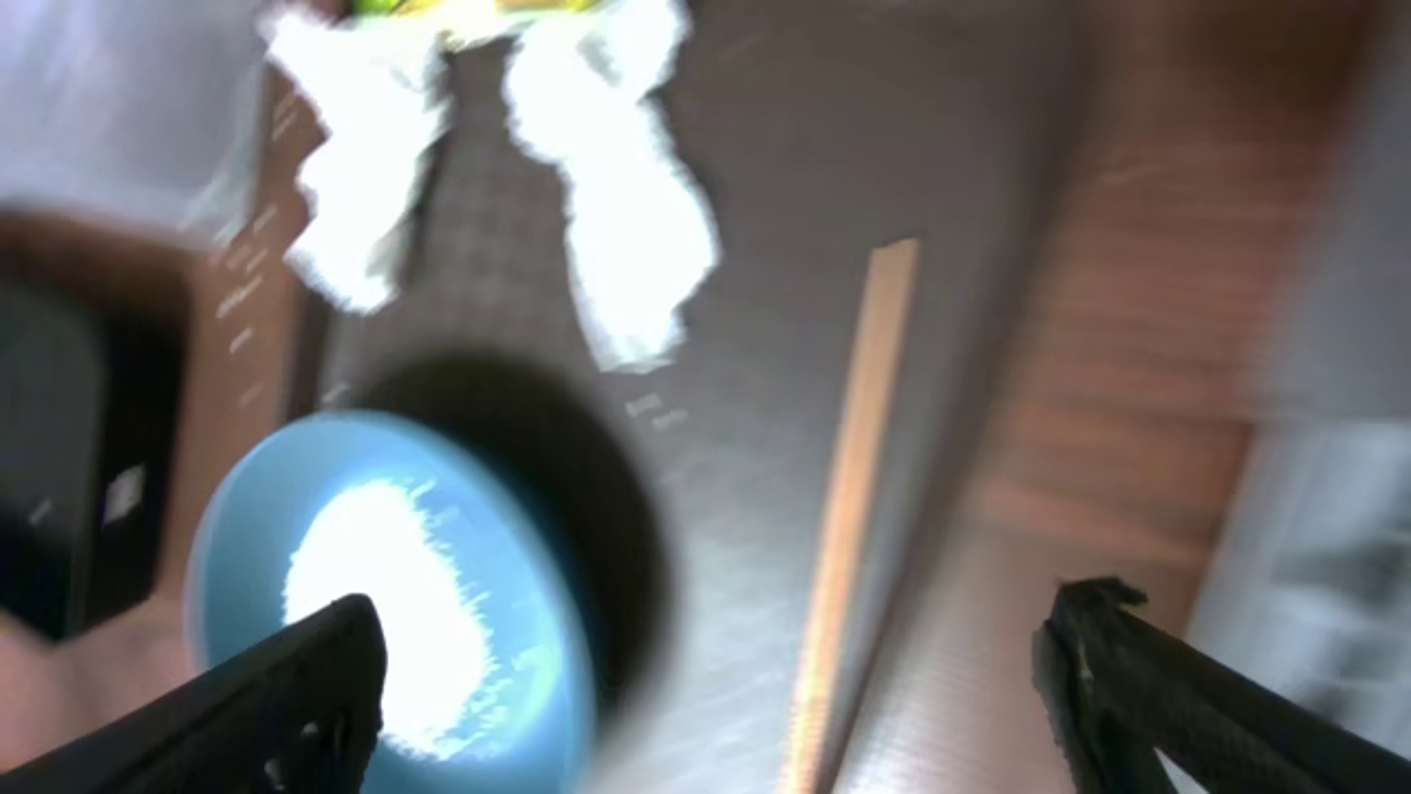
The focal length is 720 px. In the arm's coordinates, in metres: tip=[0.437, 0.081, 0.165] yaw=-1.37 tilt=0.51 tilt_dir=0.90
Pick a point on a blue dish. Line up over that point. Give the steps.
Blue dish: at (340, 451)
Spot straight below the gripper: (865, 471)
Offset right in the picture ≈ -0.220 m
Offset up in the picture ≈ 0.000 m
Picture right, in the arm's axes = (cos(yaw), sin(yaw)) = (cos(-1.37), sin(-1.37)) = (0.199, -0.980)
Picture up, in the arm's axes = (-sin(yaw), cos(yaw)) = (0.980, 0.199)
Move = offset right · picture right + offset up · picture up = -0.220 · (0.199, -0.980) + 0.000 · (0.980, 0.199) = (-0.044, 0.216) m
New position = tip + move = (0.437, 0.081) + (-0.044, 0.216) = (0.393, 0.297) m
Length of the move = √((-0.044)² + 0.216²) = 0.220 m
Lined up before the move (within 0.02 m)? 0.220 ≥ 0.02, so no
